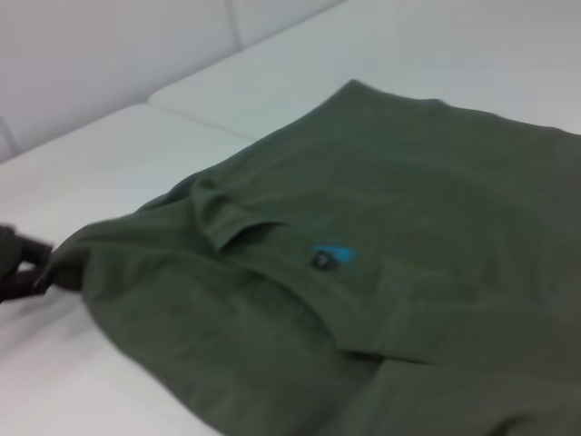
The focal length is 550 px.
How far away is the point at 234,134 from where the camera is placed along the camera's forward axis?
0.670m

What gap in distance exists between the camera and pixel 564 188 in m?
0.457

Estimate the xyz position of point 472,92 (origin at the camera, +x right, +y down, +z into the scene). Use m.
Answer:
(0.203, -0.146, 0.638)

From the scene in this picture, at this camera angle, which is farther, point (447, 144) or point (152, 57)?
point (152, 57)

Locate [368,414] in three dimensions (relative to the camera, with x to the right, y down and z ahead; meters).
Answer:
(0.042, 0.114, 0.322)

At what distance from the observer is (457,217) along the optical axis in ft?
1.490

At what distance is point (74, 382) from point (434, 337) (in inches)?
9.84

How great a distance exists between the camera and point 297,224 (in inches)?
19.41

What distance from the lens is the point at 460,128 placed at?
57.5 cm

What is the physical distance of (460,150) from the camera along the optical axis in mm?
539

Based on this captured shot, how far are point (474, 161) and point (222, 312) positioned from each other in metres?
0.274

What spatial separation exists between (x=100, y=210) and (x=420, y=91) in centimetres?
39.4

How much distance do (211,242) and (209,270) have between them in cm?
3.8

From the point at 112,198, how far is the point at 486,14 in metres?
0.617

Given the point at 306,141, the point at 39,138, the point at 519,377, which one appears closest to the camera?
the point at 519,377

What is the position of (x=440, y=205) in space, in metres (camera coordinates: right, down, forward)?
(0.124, -0.012, 0.472)

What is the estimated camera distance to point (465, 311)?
370 mm

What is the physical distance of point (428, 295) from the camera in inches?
15.32

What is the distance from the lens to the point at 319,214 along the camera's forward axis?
499mm

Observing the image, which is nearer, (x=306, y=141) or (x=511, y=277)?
(x=511, y=277)

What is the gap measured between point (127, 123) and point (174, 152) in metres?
0.138

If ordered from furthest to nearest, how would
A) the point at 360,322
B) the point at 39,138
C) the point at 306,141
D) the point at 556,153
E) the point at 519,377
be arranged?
1. the point at 39,138
2. the point at 306,141
3. the point at 556,153
4. the point at 360,322
5. the point at 519,377

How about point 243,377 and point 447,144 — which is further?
point 447,144
